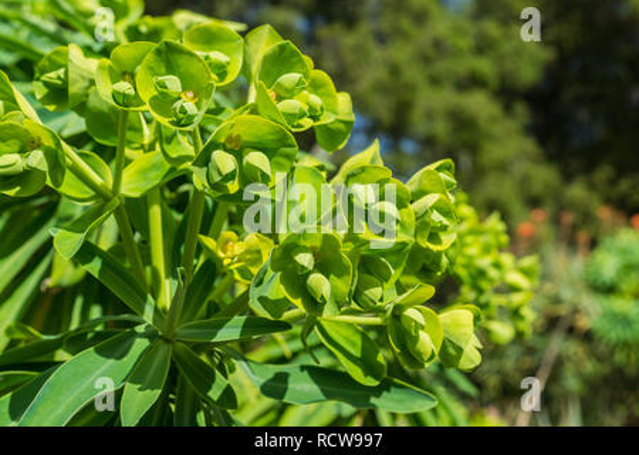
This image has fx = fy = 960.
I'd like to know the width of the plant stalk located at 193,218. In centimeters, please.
Around 0.3 centimeters, I'd say.
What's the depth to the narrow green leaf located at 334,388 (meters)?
Somewhere near 0.268 meters.
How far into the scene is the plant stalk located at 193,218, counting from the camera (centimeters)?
About 25.8 centimeters.
